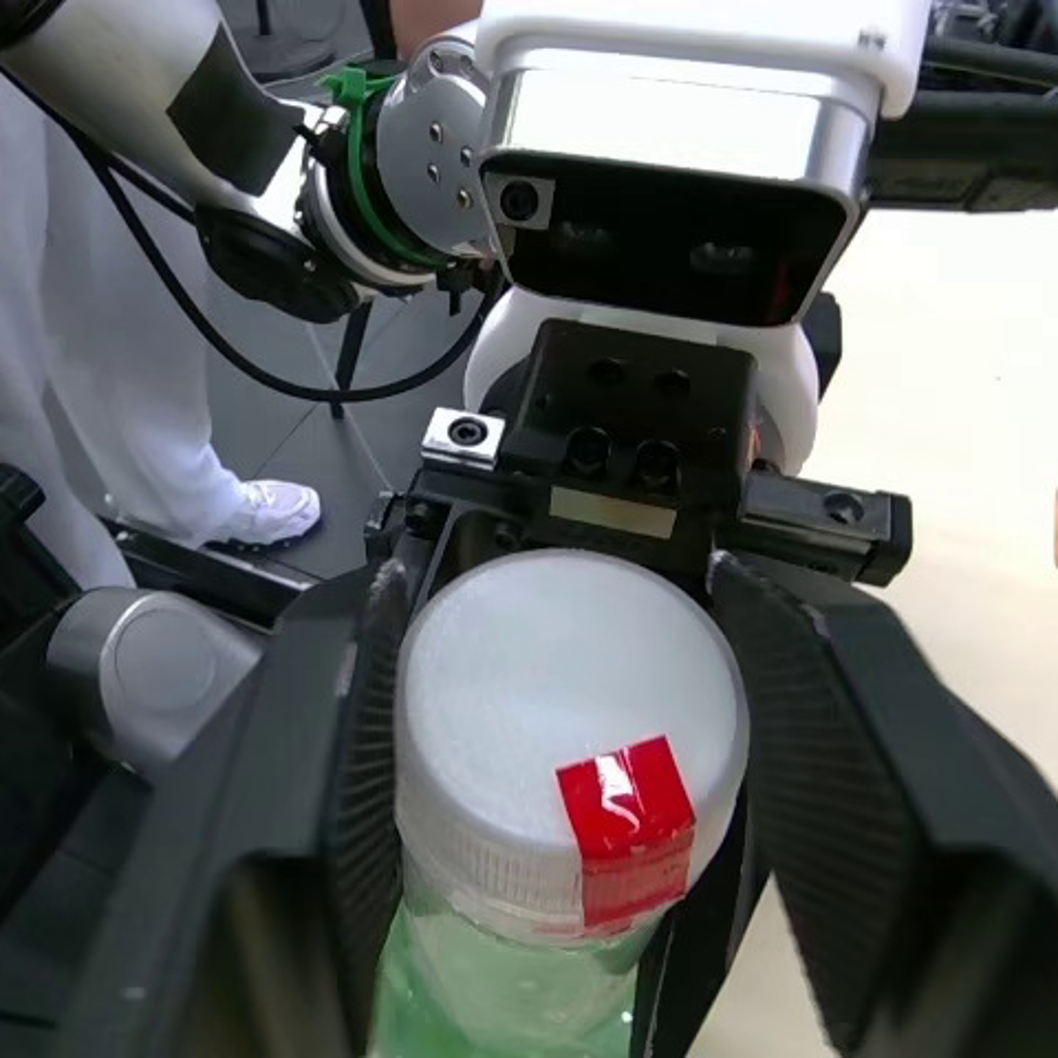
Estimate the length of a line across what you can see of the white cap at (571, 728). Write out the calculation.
Real span: about 4.2 cm
Endpoints: (571, 552), (571, 940)
Span in pixels = 940 - 552 = 388 px
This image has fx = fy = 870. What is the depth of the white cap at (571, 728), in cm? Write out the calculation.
Depth = focal length * real span / span in pixels = 870 * 4.2 / 388 = 9.4 cm
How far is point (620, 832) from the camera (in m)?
0.081
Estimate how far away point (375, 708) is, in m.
0.076
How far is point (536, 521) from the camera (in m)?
0.121
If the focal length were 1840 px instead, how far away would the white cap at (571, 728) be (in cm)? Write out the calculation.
Depth = focal length * real span / span in pixels = 1840 * 4.2 / 388 = 19.9 cm
